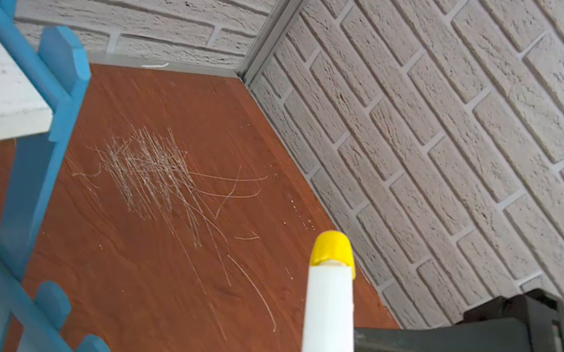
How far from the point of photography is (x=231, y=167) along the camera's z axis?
0.646 metres

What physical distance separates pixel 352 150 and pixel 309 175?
0.115m

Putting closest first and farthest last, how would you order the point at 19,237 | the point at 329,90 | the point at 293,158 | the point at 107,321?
1. the point at 19,237
2. the point at 107,321
3. the point at 329,90
4. the point at 293,158

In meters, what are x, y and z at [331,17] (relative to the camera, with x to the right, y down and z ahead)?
(0.095, -0.260, 0.733)

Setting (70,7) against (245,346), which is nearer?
(245,346)

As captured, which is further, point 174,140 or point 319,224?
point 319,224

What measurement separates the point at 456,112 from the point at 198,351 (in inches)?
19.58

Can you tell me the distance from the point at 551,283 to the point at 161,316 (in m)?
0.552

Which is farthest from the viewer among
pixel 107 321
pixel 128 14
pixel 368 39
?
pixel 368 39

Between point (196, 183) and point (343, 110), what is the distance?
313 mm

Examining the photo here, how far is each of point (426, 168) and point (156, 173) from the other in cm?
42.5

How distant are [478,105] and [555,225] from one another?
0.669ft

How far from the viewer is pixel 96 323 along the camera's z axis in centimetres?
38.4

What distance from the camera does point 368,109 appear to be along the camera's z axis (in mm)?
699

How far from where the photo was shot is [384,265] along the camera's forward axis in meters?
0.701

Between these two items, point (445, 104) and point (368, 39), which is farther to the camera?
point (368, 39)

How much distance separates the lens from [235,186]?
623 millimetres

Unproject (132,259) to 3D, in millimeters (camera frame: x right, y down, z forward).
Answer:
(-168, 93, 448)

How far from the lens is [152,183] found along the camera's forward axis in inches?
21.01

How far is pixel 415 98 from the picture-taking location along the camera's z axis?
2.097 feet

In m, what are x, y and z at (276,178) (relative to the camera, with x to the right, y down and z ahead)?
(-0.006, 0.009, 0.697)

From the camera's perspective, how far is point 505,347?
0.140 metres

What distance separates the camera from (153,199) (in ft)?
1.699
